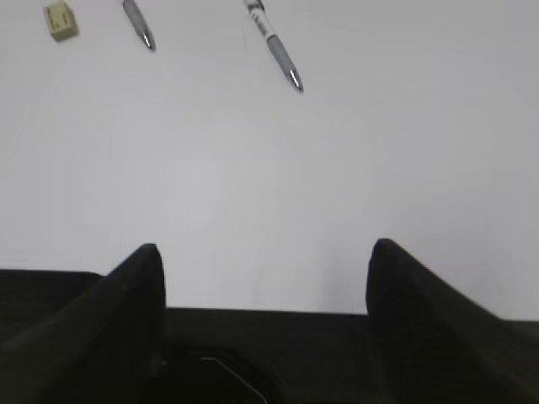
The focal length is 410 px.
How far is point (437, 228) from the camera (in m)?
0.317
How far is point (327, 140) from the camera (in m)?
0.342
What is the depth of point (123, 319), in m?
0.091
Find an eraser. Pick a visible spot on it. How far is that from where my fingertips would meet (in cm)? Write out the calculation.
Where the fingertips would meet: pixel (266, 272), depth ~ 12.1 cm
Eraser: pixel (61, 18), depth ~ 38.0 cm
Ahead = object depth - fingertip depth = 38.0 - 12.1 = 25.9 cm
Right of the fingertips ~ -19.0 cm
Down from the fingertips ~ -17.8 cm
Total distance = sqrt(ahead**2 + right**2 + down**2) = sqrt(25.9**2 + (-19.0)**2 + (-17.8)**2) = 36.7 cm
